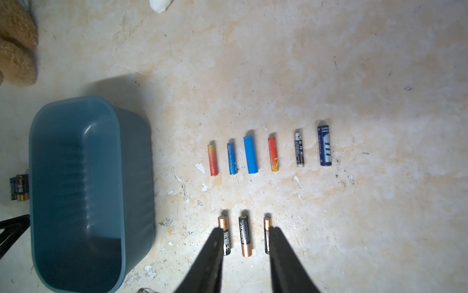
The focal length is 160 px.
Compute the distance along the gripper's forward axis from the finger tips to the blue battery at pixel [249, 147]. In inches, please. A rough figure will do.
Approx. 5 inches
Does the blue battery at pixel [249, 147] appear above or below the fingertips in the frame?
Above
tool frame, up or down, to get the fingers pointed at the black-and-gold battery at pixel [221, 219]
Down
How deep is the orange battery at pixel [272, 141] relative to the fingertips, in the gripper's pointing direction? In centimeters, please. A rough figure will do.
Approx. 14 centimeters
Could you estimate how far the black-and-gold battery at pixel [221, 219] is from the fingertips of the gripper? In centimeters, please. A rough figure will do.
Approx. 15 centimeters
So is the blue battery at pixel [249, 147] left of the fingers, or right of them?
Right
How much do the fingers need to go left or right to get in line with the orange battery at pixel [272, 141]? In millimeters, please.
Right 44 millimeters
